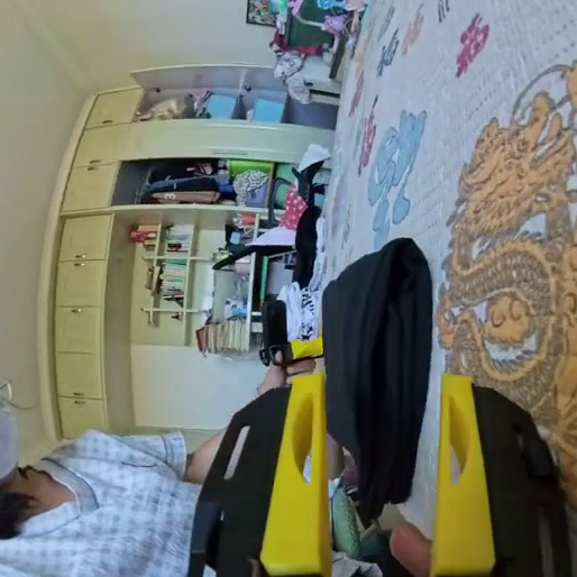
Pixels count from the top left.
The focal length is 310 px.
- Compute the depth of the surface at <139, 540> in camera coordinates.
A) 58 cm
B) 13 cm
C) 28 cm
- C
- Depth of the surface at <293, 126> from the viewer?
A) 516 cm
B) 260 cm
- B
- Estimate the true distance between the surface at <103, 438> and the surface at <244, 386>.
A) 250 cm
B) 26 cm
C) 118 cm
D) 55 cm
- A
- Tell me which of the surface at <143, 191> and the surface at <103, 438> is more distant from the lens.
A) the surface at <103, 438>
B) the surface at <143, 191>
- B
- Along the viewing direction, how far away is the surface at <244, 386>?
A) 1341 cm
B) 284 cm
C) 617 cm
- B
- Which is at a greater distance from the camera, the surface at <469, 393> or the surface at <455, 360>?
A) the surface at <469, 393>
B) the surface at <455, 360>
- B
